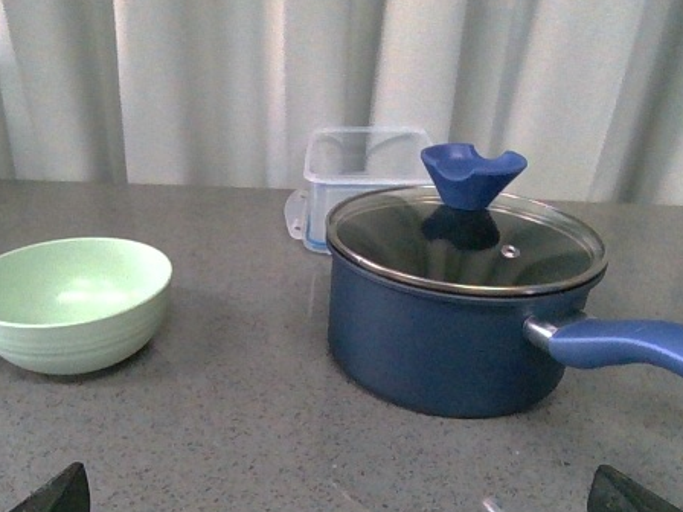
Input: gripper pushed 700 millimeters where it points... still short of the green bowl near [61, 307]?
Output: No.
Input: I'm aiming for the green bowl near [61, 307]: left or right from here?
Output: left
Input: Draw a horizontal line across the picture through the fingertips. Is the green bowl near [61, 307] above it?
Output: Yes.
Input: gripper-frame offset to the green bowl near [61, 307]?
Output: Left by 172 millimeters, down by 134 millimeters and forward by 332 millimeters.
